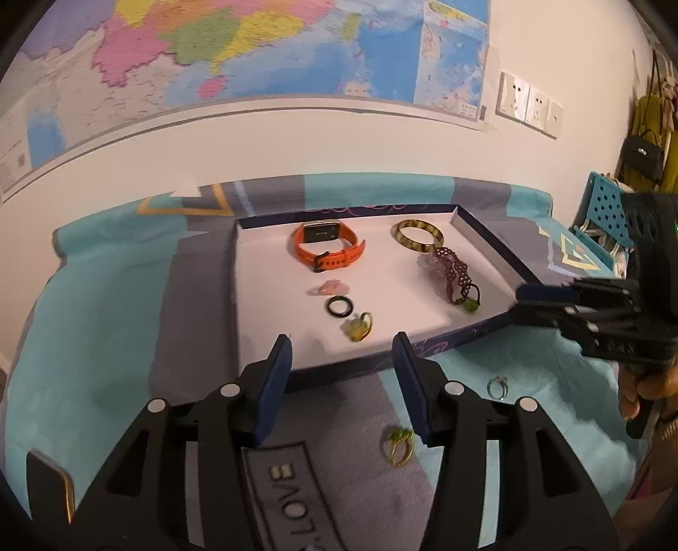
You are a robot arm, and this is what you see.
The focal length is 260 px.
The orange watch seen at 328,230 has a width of 3 inches.
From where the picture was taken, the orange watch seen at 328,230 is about 11 inches away.
